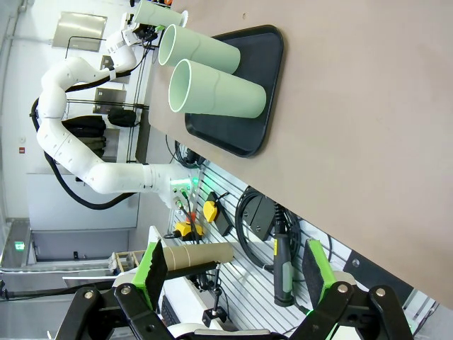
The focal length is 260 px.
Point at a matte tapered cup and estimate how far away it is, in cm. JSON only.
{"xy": [200, 88], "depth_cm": 36.6}
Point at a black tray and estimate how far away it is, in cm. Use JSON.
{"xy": [239, 136], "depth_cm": 52.3}
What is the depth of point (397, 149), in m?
0.261
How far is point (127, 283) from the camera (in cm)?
10.0
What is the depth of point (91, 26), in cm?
319.4
